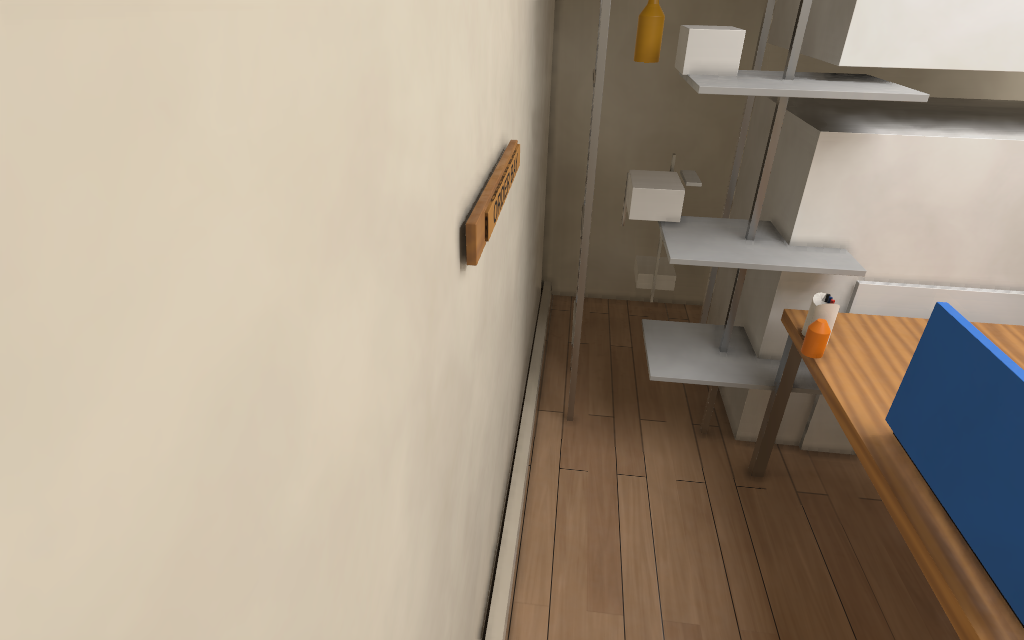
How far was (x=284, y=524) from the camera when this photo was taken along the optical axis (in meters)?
0.409

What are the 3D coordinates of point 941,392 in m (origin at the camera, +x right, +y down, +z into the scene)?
(0.958, 0.162, 1.291)

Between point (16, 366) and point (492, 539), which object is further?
point (492, 539)

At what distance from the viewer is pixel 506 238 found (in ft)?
5.331

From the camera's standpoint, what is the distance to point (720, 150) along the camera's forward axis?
3.220m

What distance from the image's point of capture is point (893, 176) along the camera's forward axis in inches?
77.52

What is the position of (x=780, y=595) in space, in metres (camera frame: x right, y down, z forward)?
(0.899, 0.923, 1.939)

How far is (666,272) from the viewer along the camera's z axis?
2.807 m

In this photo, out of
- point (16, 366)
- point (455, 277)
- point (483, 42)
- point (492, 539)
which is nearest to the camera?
point (16, 366)

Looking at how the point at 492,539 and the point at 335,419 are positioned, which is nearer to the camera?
the point at 335,419

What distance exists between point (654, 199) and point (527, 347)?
3.241ft

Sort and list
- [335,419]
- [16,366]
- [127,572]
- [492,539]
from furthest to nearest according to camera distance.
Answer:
[492,539]
[335,419]
[127,572]
[16,366]

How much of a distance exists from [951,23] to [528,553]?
2.158 m

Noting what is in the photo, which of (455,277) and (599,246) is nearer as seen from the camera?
(455,277)

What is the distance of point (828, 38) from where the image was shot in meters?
1.919

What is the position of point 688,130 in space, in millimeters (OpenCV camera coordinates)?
(972, -1043, 3188)

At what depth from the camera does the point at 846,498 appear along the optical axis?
231.5 cm

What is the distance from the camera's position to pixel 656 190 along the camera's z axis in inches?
88.36

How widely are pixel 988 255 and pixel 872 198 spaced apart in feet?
1.595

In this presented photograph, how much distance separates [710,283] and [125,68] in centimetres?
270.3

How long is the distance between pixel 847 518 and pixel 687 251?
1.219 m

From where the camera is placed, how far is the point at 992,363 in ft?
3.754

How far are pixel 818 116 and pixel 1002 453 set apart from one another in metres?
1.475
